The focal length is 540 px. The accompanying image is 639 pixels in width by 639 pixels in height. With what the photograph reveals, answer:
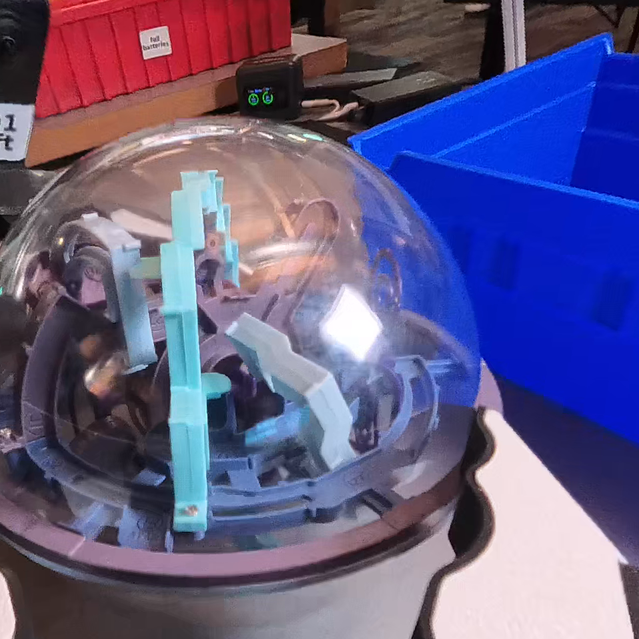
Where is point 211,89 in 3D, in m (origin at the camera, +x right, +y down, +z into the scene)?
(-0.153, -0.285, 0.766)

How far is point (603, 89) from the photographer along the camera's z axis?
0.417 m

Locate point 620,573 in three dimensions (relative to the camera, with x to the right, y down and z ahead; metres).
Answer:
(0.044, 0.038, 0.082)

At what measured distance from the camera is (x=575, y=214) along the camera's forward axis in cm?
22.8

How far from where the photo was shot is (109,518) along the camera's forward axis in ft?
0.357

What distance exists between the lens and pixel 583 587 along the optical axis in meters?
0.078

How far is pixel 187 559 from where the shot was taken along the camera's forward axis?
0.105 m

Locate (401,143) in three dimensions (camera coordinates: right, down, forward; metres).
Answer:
(0.037, -0.087, 0.325)

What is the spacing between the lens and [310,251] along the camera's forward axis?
13.0 cm

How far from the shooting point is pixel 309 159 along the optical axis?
14.5cm

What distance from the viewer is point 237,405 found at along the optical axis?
116 mm

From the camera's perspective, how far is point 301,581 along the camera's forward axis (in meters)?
0.109
